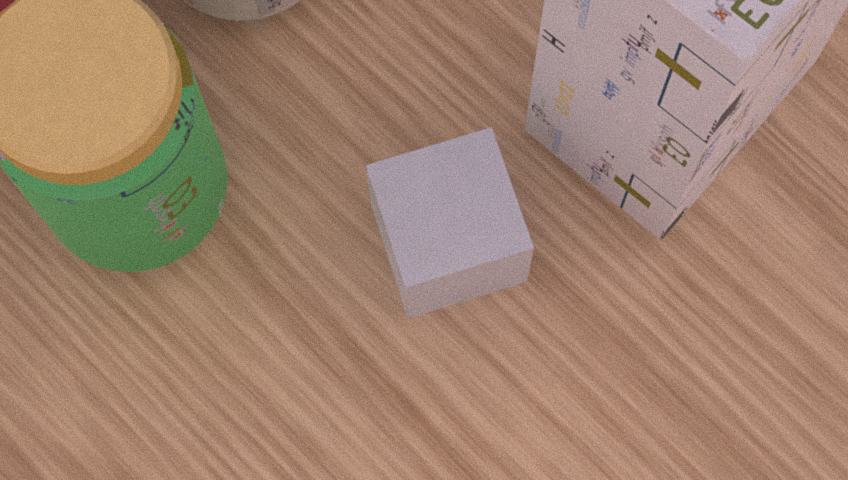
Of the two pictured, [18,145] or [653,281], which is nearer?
[18,145]

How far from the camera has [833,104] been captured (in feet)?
2.02

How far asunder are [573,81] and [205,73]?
0.15 meters

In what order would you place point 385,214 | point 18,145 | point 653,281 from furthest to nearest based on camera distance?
point 653,281 → point 385,214 → point 18,145

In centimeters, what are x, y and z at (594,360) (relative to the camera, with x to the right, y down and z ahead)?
(6.1, 4.3, 59.0)

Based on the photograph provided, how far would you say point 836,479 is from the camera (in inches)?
22.73

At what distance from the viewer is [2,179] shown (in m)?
0.61

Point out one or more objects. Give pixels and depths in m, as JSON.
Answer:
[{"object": "jar", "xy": [108, 131], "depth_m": 0.495}]

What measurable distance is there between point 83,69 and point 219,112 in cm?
11.9

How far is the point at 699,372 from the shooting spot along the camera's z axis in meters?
0.59

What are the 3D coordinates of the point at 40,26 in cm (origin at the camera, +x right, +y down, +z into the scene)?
(-11.7, -6.5, 50.5)

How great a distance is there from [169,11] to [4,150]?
0.486ft

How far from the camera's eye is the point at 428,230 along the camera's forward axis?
55.6 centimetres

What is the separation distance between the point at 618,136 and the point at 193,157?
14.0 centimetres

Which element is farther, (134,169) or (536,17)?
(536,17)

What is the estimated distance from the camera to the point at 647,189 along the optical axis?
0.57 meters

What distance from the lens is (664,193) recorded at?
55.9 cm

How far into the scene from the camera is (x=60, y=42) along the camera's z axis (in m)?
0.50
